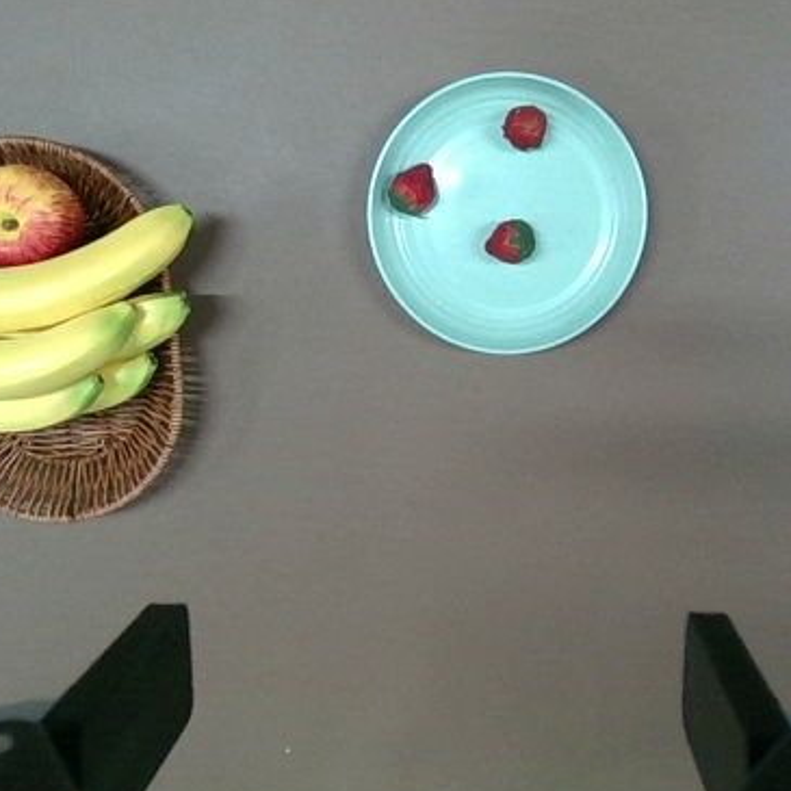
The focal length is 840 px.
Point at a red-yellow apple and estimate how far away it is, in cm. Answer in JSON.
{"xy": [20, 215], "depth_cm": 55.1}
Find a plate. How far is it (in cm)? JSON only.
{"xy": [575, 187], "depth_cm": 61.5}
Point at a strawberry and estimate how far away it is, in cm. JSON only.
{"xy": [512, 241], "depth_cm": 59.1}
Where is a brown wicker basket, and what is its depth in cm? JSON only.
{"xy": [79, 469], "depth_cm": 64.0}
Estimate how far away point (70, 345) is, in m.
0.54
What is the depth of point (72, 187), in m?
0.60
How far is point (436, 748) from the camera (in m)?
0.69
